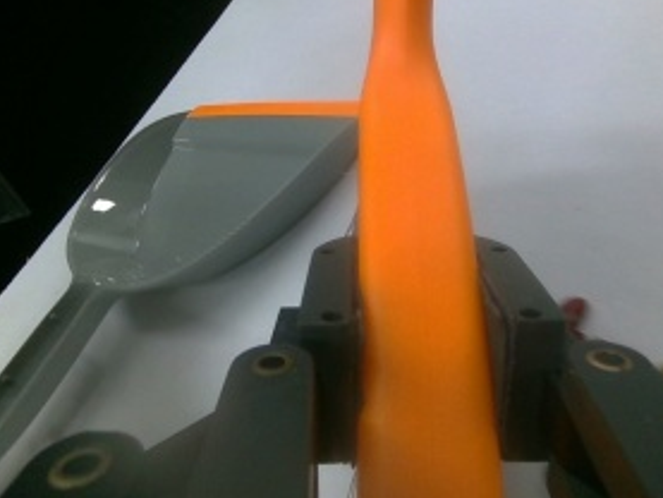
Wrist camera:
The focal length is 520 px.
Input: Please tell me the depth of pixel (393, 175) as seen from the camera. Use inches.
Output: Close to 3.4 inches.
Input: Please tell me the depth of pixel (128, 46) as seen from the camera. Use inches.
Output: Close to 32.6 inches.
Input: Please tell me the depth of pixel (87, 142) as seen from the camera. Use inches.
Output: Close to 32.5 inches.
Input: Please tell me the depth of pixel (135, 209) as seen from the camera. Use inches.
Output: Close to 13.2 inches.
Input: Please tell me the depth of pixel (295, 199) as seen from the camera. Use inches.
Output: Close to 9.5 inches.
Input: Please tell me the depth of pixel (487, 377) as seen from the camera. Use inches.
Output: Close to 3.1 inches.
